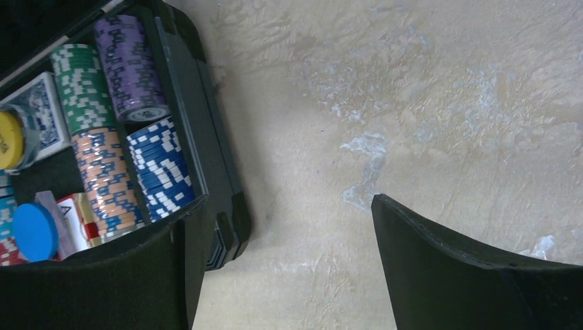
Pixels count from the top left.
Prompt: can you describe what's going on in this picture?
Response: a dark case holding rows of colorful poker chips sits on the left side of a pale, worn-looking surface. two dark gripper fingers reach in from the bottom edge, and the rest of the surface is mostly bare.

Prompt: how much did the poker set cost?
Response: can't tell from the photo.

Prompt: Work out how far the blue chips at (161,168) is from the camera's viewpoint.
Response: 20.4cm

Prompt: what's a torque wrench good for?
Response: it lets you tighten a bolt or nut to a specific torque so it isn't too loose or too tight.

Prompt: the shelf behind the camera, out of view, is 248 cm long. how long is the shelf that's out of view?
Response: the shelf is 248 cm long.

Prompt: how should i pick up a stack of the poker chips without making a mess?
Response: squeeze the stack gently from both ends so the chips stay together as you lift.

